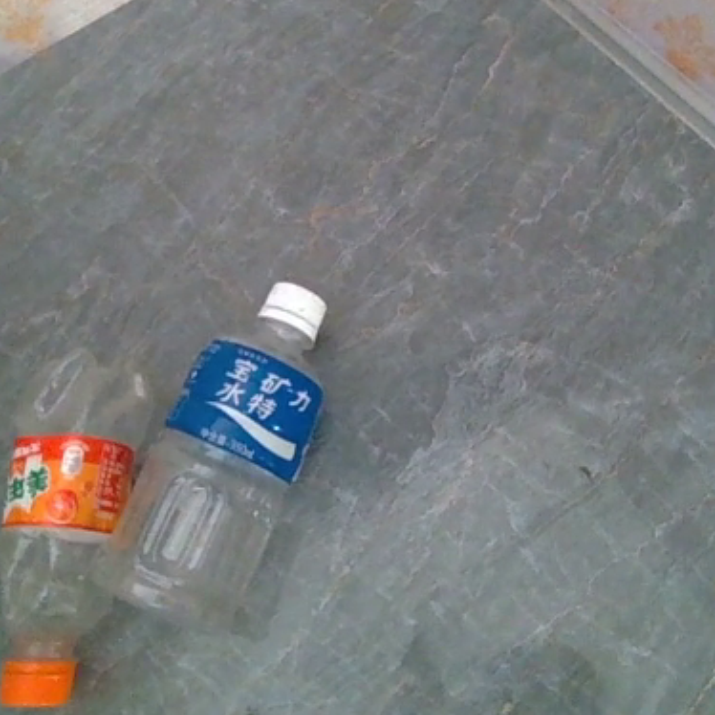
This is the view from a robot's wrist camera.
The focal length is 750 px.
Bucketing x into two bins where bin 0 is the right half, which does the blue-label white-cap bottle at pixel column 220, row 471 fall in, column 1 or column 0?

column 1

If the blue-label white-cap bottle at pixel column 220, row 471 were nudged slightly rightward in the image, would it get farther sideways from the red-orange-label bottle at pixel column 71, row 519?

yes

